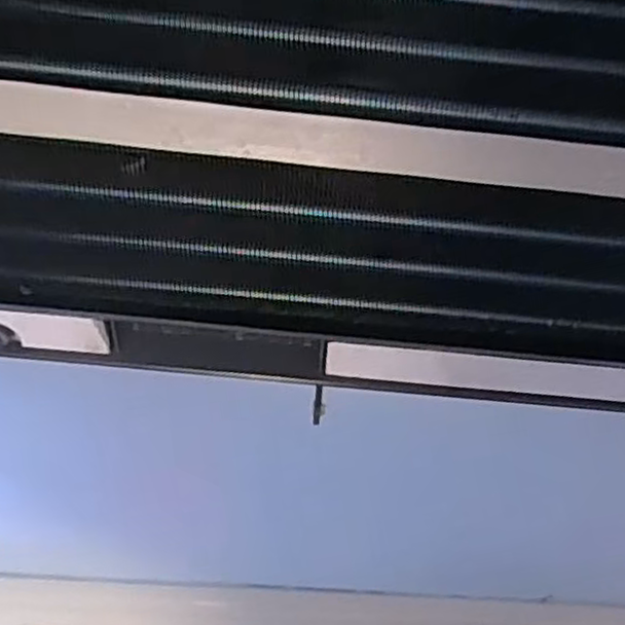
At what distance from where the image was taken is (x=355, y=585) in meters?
1.007

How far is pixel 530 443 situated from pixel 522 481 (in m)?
0.054

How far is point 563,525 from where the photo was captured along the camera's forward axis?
0.912 m

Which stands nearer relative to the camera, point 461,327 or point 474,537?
point 461,327

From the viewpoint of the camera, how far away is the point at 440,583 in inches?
39.26

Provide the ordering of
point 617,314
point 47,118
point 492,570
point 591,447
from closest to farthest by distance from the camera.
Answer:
point 47,118, point 617,314, point 591,447, point 492,570

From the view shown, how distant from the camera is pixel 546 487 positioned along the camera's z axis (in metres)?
0.925

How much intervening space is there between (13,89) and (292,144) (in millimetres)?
91

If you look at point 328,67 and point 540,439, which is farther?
point 540,439

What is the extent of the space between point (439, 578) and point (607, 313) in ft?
2.664

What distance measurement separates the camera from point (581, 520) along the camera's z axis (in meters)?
0.897

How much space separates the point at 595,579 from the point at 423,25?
32.82 inches

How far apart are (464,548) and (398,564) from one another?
9.5 centimetres

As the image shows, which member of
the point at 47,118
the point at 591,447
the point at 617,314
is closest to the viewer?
the point at 47,118

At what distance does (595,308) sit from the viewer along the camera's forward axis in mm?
278

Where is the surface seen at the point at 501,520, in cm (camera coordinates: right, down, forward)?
(25.7, 28.3, 96.6)

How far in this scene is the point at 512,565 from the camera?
95.6 cm

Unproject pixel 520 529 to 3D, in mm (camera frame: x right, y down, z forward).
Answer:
(280, 292, 951)

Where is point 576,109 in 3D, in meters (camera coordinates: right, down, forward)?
(0.091, -0.069, 0.252)

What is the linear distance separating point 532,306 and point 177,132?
145 millimetres

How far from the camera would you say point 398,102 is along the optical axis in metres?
0.253

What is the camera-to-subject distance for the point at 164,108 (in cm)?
25.1

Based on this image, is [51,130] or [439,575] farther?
[439,575]
